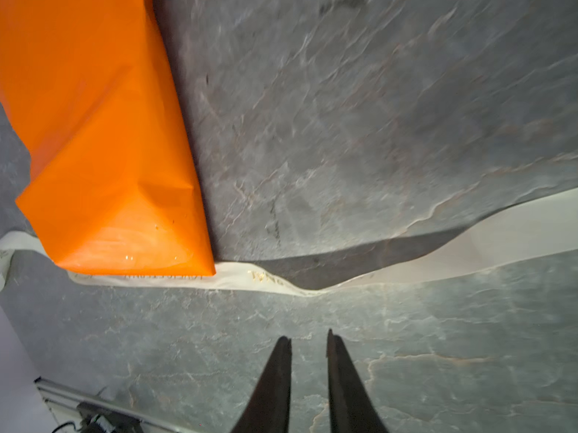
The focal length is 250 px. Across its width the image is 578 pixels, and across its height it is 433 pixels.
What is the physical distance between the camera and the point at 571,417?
0.138m

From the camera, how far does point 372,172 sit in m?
0.147

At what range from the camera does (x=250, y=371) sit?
26.2 centimetres

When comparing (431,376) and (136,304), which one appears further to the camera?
(136,304)

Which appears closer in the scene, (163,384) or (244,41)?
(244,41)

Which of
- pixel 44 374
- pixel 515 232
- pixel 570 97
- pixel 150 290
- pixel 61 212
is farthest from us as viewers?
pixel 44 374

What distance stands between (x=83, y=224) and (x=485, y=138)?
0.266m

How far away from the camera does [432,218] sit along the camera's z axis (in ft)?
0.457

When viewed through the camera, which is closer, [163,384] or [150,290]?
[150,290]

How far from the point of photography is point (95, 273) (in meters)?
0.215

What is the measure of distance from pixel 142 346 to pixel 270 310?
0.236 m

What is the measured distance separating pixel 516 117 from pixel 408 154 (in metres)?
0.050

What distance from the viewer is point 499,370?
0.487 feet

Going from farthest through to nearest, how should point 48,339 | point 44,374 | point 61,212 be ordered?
point 44,374, point 48,339, point 61,212

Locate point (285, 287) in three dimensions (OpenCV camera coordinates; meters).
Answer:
(-0.001, 0.054, 0.204)

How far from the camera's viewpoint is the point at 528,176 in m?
0.113

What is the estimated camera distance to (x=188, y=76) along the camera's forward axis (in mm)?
186

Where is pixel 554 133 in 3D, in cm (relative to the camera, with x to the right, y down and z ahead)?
(12.3, -3.6, 10.4)

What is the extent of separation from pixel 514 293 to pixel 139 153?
24.8cm

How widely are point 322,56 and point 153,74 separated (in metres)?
0.111

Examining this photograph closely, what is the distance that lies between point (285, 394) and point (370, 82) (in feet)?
0.458

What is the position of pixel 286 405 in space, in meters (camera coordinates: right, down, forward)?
(0.000, 0.052, 0.075)

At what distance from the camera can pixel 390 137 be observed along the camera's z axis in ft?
0.448
